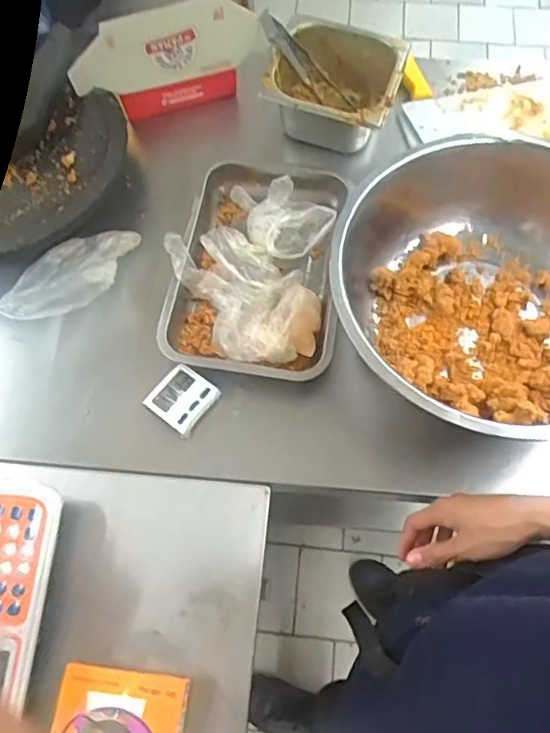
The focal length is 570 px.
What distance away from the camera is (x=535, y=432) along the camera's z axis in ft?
1.783

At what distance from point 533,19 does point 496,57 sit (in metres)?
0.157

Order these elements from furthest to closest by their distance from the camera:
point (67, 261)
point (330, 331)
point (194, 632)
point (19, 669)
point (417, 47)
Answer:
point (417, 47), point (67, 261), point (330, 331), point (194, 632), point (19, 669)

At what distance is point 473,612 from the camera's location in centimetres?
40.0

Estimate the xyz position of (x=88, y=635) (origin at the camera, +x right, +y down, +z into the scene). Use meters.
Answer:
(-0.198, 0.287, 0.608)

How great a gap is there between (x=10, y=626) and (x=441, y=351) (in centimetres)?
55.4

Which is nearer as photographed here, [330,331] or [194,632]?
[194,632]

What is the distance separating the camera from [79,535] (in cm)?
64.5

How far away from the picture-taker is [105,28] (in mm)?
709

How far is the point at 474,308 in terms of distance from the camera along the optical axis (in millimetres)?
730

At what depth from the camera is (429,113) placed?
85.0cm

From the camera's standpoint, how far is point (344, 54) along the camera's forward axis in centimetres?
81.1

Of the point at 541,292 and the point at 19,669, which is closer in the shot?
the point at 19,669

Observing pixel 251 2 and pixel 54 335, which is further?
pixel 251 2

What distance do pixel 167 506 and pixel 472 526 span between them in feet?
1.091

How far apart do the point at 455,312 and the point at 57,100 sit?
24.60 inches

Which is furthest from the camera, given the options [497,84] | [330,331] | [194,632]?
[497,84]

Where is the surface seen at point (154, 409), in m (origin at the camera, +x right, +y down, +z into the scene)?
(-0.143, 0.051, 0.677)

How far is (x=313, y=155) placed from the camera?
34.51 inches

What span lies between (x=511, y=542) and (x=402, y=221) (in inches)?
18.24

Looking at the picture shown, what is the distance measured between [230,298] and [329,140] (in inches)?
12.09

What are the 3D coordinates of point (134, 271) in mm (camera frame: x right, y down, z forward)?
(-193, -131, 792)

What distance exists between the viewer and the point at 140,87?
0.818 m
